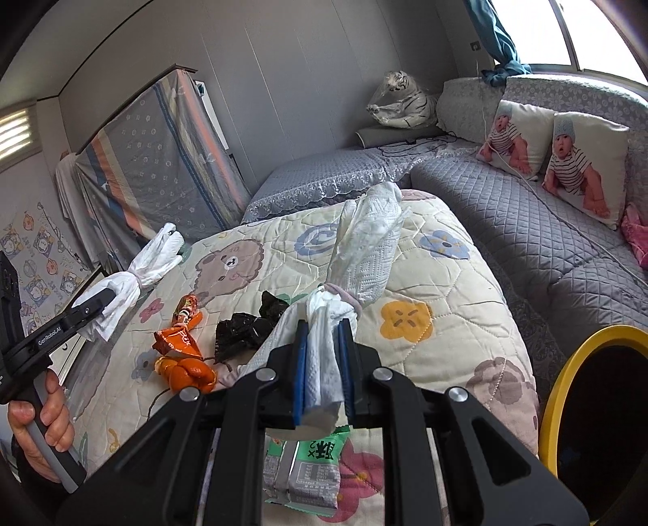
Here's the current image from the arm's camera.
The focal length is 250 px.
### For this image, determine the depth of the spot at pixel (222, 400). (in inches) Format: JSON
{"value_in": 2.8}

### For this image, determine the depth of the spot at pixel (194, 394). (in inches) Format: JSON
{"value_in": 2.5}

### For this image, determine the depth of the spot at pixel (395, 170). (in inches) Format: JSON
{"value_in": 48.3}

### For this image, determine the depth of the spot at pixel (534, 300). (in inches) Format: JSON
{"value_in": 16.2}

### For this image, determine the depth of the spot at pixel (169, 175). (in inches) Format: JSON
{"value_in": 63.3}

### For this image, determine the depth of the spot at pixel (156, 198). (in inches) Format: JSON
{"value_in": 66.6}

### What's the camera's distance to the spot at pixel (401, 234)? (in inches) Format: JSON
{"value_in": 15.8}

